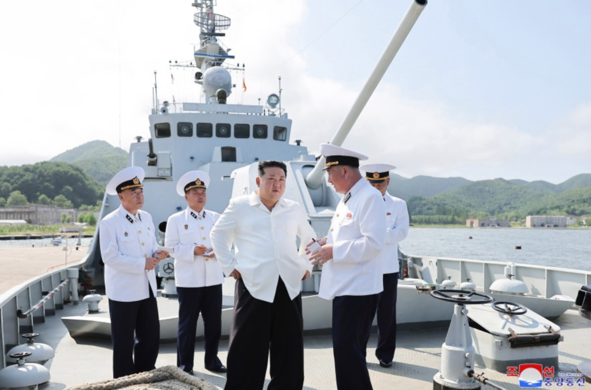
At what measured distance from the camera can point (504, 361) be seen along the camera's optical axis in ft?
11.8

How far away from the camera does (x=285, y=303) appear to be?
2705 mm

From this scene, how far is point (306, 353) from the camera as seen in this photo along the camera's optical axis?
421 centimetres

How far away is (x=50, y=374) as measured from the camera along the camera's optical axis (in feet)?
12.1

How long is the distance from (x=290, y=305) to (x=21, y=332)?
10.8 feet

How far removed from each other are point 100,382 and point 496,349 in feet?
9.00

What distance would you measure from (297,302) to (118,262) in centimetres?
117

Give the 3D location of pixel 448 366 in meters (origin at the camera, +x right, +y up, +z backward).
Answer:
(0.92, -1.02, -2.91)

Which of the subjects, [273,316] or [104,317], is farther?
[104,317]

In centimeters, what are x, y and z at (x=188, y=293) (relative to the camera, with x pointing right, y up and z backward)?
(-82, -75, -370)

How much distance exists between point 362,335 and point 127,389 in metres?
1.27

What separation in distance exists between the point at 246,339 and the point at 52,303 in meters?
4.50

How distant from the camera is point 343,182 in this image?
2.82 m

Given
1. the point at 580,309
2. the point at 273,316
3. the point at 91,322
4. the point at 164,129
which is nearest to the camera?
the point at 580,309

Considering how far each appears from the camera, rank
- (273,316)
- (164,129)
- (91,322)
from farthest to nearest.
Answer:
(164,129), (91,322), (273,316)

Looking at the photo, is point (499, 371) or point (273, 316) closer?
point (273, 316)

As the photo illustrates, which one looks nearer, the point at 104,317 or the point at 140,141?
the point at 104,317

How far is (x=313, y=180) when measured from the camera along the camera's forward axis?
564cm

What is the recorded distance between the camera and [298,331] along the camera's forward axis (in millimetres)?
2730

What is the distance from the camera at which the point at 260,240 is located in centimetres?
271

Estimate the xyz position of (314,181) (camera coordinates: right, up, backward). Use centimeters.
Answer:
(22, 16, -564)

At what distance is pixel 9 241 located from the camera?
5622 centimetres

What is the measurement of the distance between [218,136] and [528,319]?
8.10 m
